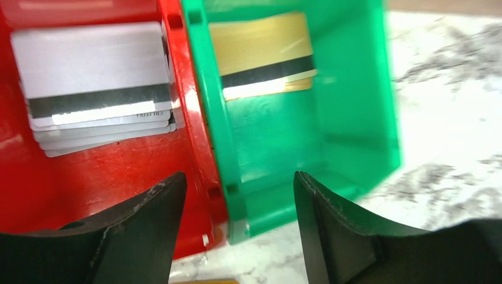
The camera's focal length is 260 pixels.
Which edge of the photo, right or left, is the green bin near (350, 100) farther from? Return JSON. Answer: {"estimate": "left"}
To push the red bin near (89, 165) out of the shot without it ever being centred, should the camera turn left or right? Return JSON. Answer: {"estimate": "right"}
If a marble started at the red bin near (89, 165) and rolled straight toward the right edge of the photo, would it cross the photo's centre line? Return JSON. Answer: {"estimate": "yes"}
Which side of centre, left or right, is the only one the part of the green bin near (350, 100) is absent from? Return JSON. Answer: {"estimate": "left"}
